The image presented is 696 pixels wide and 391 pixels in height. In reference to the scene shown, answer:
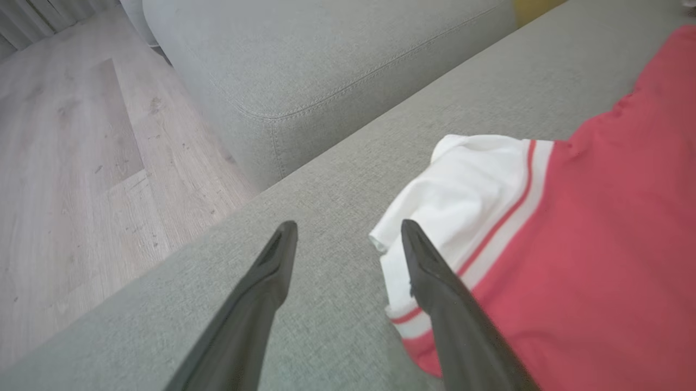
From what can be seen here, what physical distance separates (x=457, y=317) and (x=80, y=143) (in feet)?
4.806

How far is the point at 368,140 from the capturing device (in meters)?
0.254

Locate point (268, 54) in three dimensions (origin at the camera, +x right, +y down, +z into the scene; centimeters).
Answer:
(-11.9, -23.1, 39.6)

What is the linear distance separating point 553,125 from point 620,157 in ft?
0.177

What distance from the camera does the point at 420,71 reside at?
40.1 centimetres

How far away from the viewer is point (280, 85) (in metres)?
0.362

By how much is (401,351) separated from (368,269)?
49 millimetres

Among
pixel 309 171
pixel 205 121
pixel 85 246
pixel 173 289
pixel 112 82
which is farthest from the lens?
pixel 112 82

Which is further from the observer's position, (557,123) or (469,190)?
(557,123)

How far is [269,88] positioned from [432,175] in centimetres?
29.7

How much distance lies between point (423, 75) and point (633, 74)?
0.806ft

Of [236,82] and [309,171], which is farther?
[236,82]

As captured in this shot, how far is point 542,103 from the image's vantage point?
0.727 feet

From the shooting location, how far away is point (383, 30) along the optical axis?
39.5cm

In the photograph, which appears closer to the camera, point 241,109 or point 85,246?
point 241,109

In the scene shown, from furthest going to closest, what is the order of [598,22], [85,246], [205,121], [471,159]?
[205,121], [85,246], [598,22], [471,159]

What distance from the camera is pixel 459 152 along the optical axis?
16.8cm

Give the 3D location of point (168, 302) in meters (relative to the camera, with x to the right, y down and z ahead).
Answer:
(-0.128, 0.068, 0.185)

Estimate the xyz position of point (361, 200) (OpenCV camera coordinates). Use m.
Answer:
(0.011, -0.004, 0.200)

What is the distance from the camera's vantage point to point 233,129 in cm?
39.9

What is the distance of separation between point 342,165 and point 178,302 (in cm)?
16.3

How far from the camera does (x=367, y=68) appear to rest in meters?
0.372

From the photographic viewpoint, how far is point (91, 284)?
2.095ft
